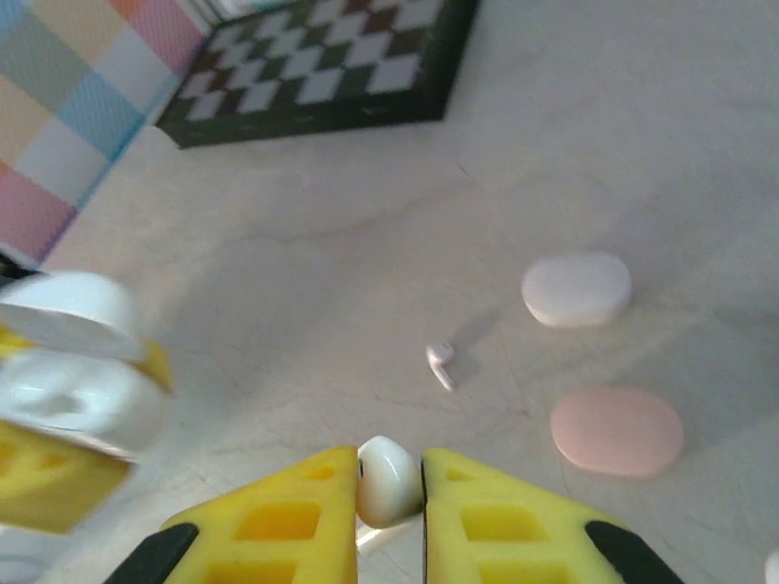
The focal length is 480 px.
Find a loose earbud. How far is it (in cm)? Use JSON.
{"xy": [441, 364], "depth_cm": 31.1}
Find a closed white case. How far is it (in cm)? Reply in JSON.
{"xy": [576, 287], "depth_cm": 27.2}
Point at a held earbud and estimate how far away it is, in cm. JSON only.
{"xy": [390, 482], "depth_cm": 8.6}
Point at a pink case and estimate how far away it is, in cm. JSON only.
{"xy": [615, 431], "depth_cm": 23.1}
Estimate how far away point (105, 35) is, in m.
0.663
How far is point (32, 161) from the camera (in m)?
0.624
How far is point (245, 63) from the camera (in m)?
0.537
